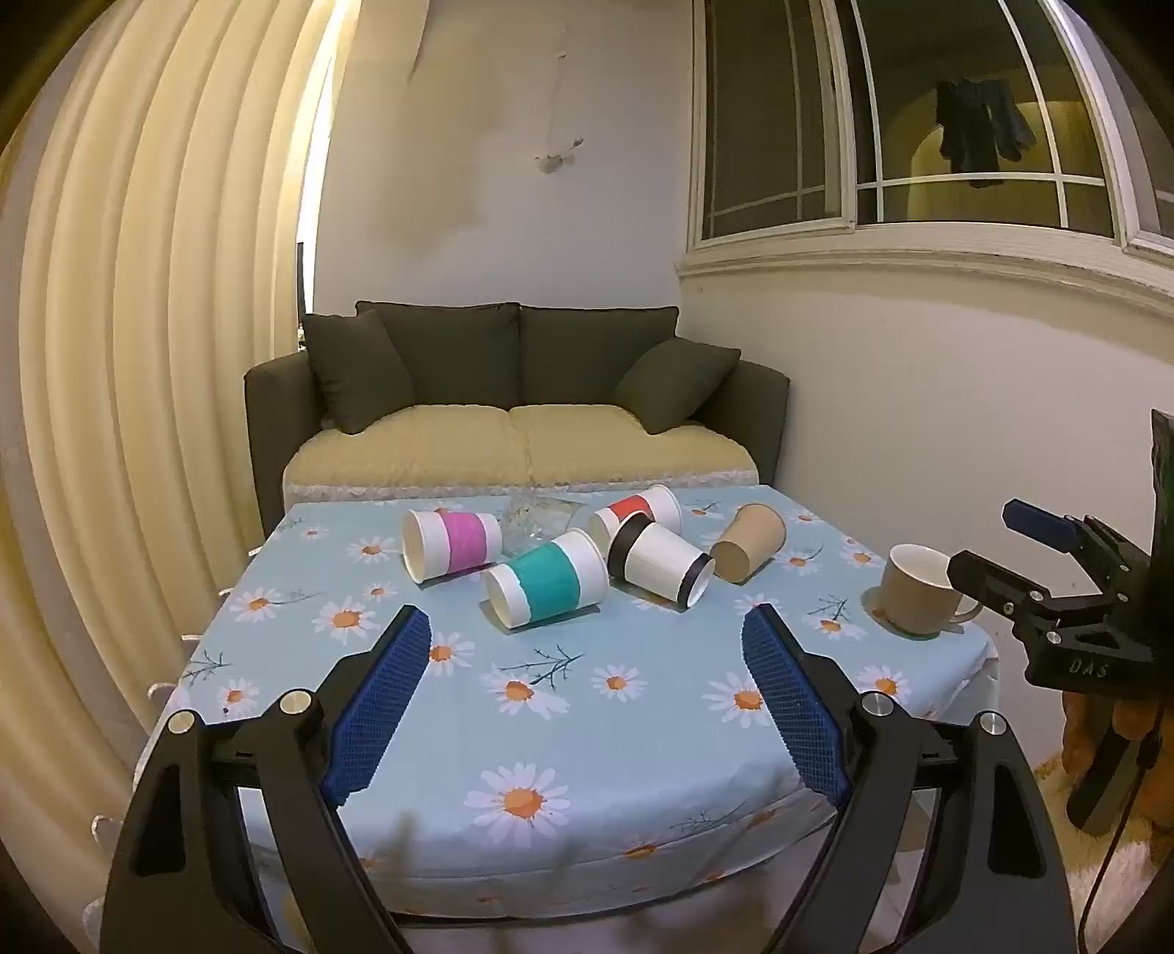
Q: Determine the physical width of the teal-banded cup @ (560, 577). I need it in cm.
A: 5.9 cm
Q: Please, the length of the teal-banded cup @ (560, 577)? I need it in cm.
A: 10.2 cm
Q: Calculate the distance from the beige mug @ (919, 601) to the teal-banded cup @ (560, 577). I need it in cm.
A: 34.4 cm
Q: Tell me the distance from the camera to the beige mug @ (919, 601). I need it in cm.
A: 34.2 cm
